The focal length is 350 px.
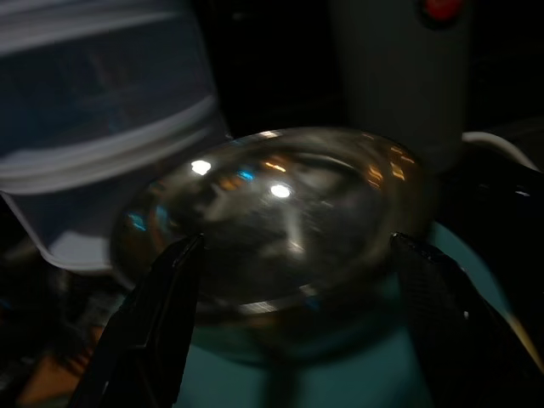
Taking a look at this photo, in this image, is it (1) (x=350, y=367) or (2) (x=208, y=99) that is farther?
(2) (x=208, y=99)

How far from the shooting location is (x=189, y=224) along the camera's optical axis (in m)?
0.223

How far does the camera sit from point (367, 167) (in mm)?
210

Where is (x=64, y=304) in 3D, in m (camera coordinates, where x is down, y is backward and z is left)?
(0.086, -0.280, 0.173)

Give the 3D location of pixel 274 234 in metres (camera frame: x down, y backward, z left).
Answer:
(0.021, -0.215, 0.000)

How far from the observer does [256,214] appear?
22.9 cm

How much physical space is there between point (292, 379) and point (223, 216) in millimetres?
111

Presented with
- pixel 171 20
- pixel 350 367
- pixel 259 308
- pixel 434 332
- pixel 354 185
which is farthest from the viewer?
pixel 171 20

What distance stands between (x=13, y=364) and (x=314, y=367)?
211 millimetres

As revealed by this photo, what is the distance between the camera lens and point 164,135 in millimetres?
294

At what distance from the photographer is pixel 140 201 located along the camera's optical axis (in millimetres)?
218

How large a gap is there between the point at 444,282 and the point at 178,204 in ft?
0.605

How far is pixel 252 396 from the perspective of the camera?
156 mm

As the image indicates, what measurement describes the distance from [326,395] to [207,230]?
119 millimetres

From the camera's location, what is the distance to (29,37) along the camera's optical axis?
0.780ft

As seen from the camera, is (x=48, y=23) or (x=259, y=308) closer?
(x=259, y=308)

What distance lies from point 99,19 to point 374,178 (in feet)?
0.740

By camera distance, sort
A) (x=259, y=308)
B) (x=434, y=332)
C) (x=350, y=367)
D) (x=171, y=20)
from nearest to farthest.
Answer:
(x=434, y=332)
(x=259, y=308)
(x=350, y=367)
(x=171, y=20)

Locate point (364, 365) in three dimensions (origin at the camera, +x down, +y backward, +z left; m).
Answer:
(0.074, -0.153, -0.040)

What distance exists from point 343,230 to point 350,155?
53 mm

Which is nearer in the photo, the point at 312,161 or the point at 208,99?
the point at 312,161

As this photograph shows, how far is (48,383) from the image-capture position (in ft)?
0.689

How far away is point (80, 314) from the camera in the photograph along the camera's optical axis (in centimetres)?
26.1
